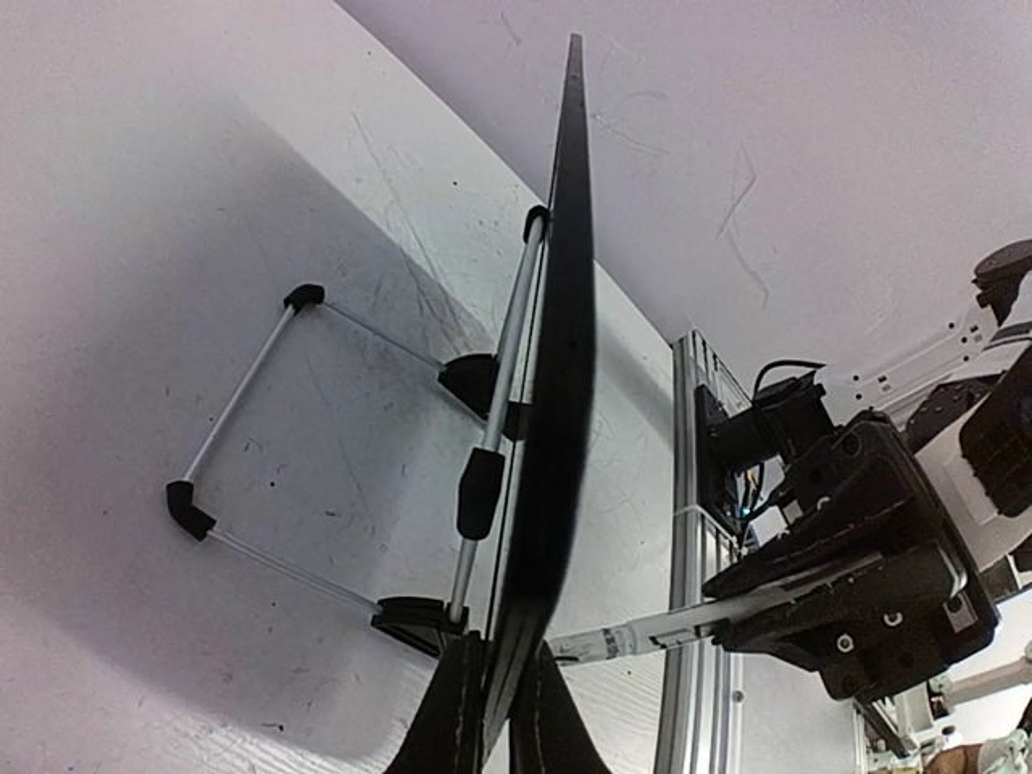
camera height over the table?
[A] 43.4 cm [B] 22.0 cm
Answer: [B] 22.0 cm
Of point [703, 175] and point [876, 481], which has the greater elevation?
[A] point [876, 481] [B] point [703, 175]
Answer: [A] point [876, 481]
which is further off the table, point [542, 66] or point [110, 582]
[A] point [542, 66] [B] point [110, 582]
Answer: [A] point [542, 66]
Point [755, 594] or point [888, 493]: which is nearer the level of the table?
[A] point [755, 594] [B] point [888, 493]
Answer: [A] point [755, 594]
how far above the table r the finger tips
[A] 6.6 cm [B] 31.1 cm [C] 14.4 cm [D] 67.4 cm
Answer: [C] 14.4 cm
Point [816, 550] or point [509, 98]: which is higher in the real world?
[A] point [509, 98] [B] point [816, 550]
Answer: [B] point [816, 550]
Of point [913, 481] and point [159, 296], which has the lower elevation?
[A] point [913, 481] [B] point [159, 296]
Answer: [B] point [159, 296]
